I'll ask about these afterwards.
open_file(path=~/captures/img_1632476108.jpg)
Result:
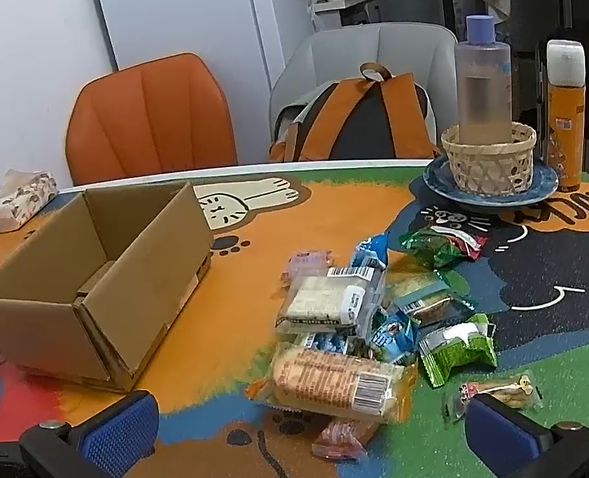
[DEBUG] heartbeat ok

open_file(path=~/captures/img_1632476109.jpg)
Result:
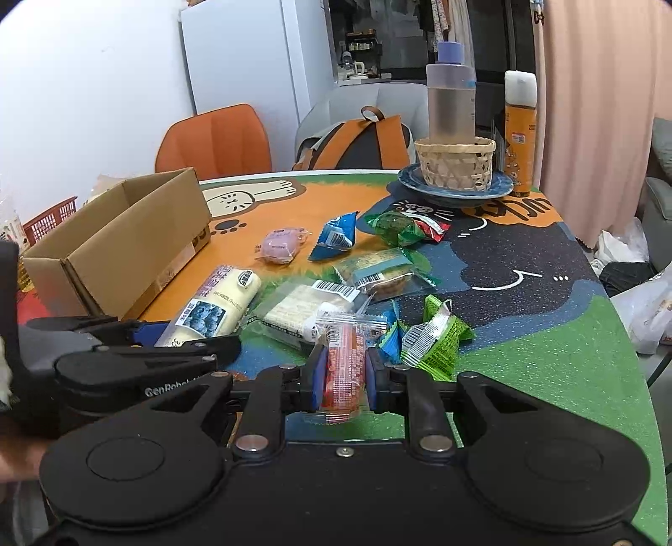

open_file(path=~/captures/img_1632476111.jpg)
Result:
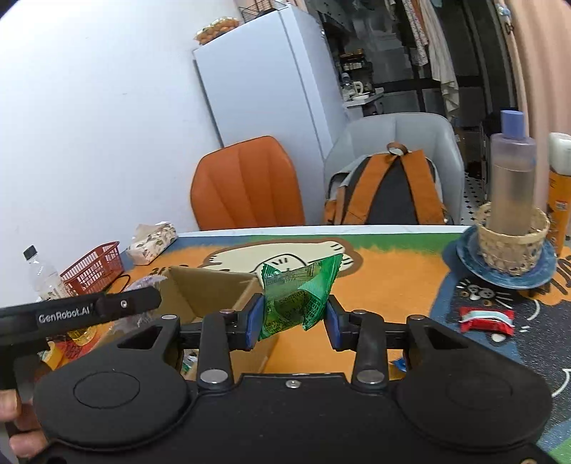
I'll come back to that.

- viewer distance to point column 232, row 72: 1015 mm
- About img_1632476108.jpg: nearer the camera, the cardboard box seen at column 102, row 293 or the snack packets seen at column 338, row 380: the snack packets
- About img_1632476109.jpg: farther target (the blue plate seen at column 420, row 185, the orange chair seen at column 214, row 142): the orange chair
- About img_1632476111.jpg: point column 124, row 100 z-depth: 781 mm
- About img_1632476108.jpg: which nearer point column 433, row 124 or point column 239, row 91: point column 433, row 124
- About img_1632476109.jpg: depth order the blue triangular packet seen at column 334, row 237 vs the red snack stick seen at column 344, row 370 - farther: the blue triangular packet
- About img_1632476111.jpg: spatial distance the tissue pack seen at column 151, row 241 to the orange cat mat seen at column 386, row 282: 594 mm
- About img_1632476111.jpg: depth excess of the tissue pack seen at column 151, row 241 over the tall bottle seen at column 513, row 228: 411 mm
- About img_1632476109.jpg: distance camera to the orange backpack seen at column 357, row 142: 787 mm
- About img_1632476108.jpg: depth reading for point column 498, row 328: 368 mm
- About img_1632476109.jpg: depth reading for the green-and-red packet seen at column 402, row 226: 301 mm
